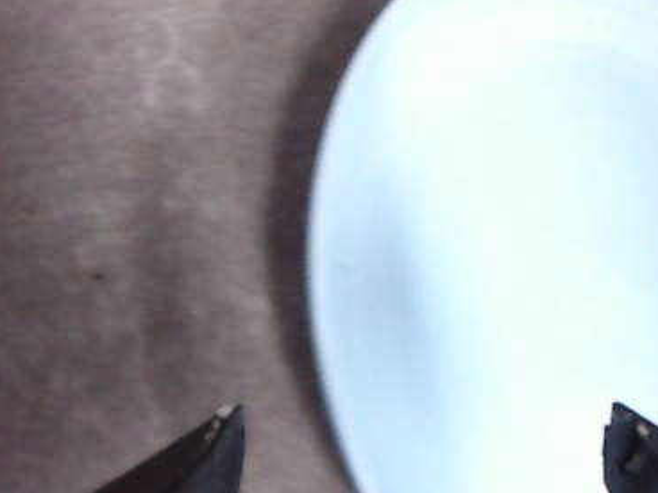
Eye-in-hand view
Q: lateral offset of the plate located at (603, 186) from the end effector's fingertips. Measure in cm. No need to be exact. Digits only. Use signs: + is right.
5
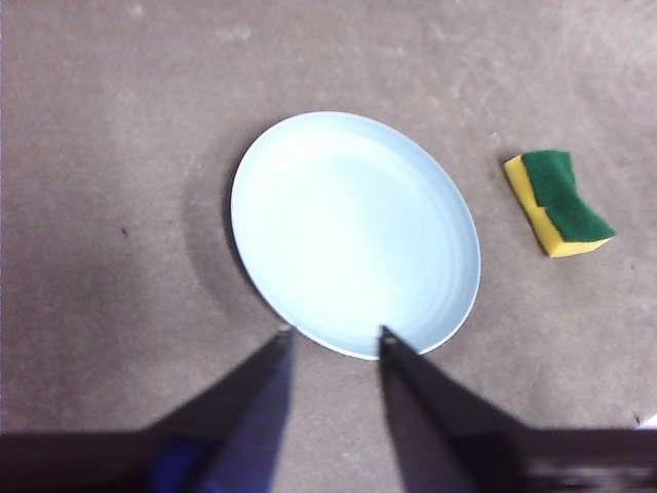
Q: lateral offset of the sponge from the end effector's fingertips. Measure in cm. No need to be exact. Digits only. Use signs: + is right.
21
